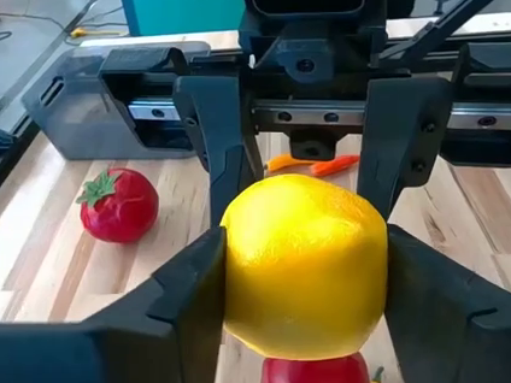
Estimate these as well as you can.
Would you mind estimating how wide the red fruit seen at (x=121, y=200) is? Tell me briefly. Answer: It's about 6.3 centimetres across.
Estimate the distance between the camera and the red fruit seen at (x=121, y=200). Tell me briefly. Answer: 33.3 centimetres, roughly.
